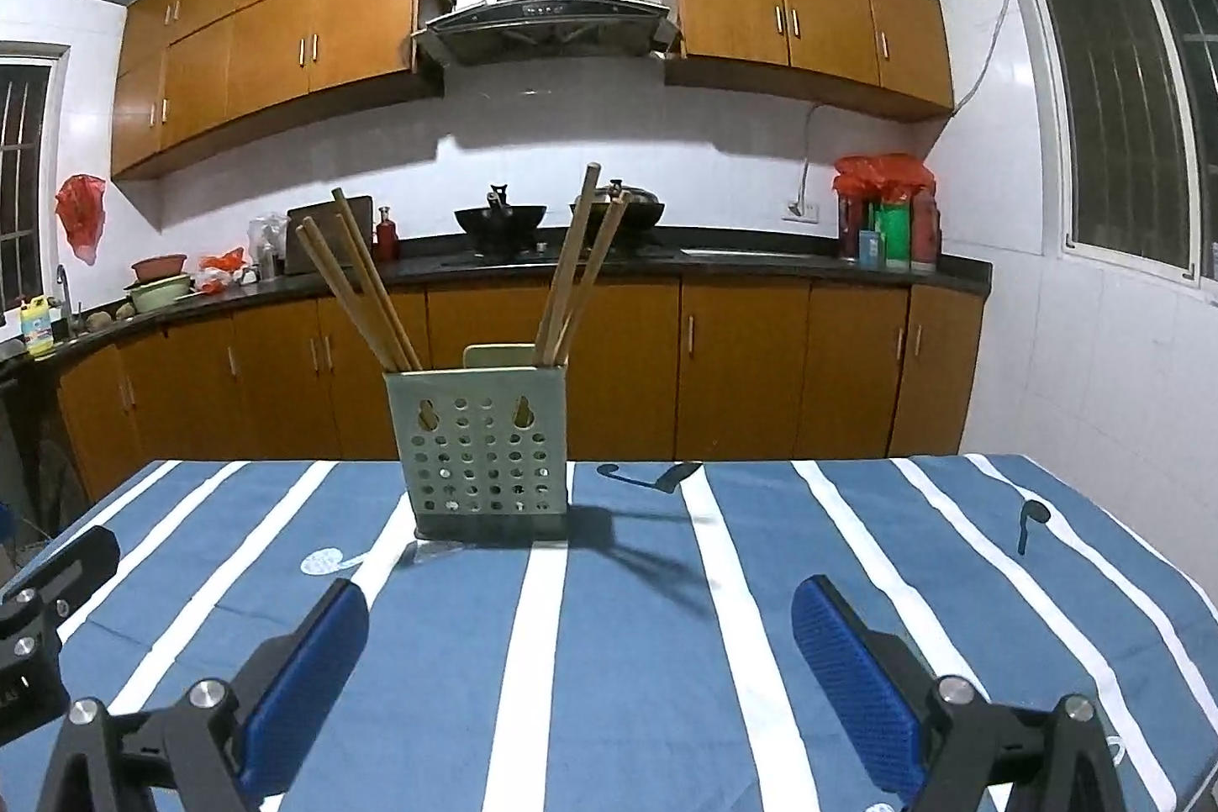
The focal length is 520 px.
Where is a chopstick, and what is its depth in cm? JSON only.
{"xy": [564, 274], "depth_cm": 31.5}
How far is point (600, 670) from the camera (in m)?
0.283
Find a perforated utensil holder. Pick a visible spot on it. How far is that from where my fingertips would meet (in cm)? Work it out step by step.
Where the fingertips would meet: at (585, 583), depth ≈ 12.9 cm
Perforated utensil holder: at (480, 434), depth ≈ 37.3 cm
Forward = object depth − fingertip depth = 37.3 − 12.9 = 24.4 cm
Right of the fingertips ≈ -7.5 cm
Down from the fingertips ≈ -4.2 cm
Straight-line distance = √(forward² + right² + down²) = √(24.4² + (-7.5)² + (-4.2)²) = 25.9 cm
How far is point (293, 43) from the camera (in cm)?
126.7
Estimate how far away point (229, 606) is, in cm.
31.3
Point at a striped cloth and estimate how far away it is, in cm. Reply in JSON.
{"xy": [587, 763], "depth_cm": 22.2}
